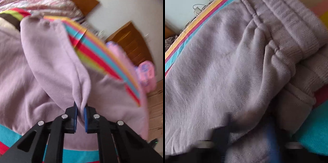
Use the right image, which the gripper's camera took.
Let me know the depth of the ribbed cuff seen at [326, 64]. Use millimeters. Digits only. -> 122
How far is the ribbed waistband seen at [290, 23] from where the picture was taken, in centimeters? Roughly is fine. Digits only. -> 13
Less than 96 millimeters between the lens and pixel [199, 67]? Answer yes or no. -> no
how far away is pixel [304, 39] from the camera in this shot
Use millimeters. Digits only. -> 121
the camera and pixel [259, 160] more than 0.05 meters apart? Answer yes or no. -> yes
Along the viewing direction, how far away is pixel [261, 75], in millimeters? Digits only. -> 129
